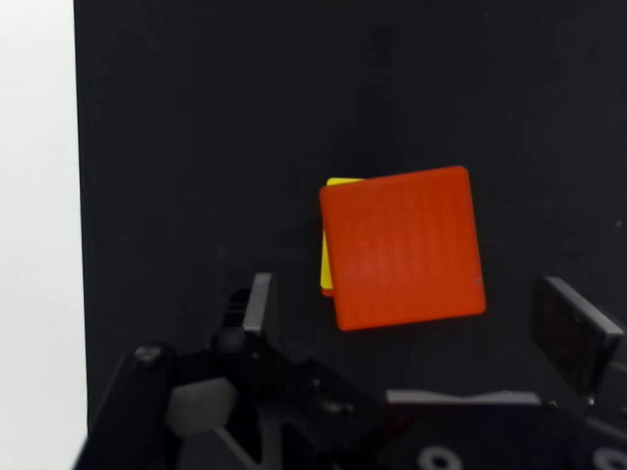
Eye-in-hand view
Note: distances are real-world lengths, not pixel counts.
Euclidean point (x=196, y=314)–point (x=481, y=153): 21.7 centimeters.
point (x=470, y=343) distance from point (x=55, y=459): 31.3 centimeters.
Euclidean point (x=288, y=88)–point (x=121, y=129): 11.3 centimeters.
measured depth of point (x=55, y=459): 36.9 centimeters.
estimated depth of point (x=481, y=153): 31.3 centimeters.
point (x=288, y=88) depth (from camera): 31.5 centimeters.
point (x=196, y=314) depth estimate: 34.2 centimeters.
